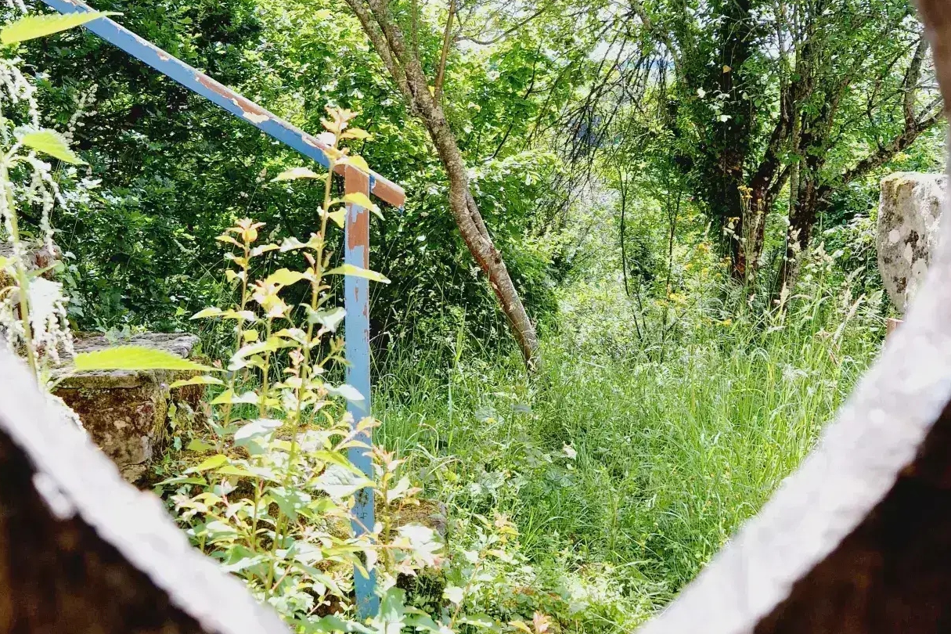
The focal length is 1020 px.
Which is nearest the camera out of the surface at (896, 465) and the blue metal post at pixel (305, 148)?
The surface at (896, 465).
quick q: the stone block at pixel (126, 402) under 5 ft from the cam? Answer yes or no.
No.
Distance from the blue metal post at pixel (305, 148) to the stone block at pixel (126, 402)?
Approx. 2.1 ft.
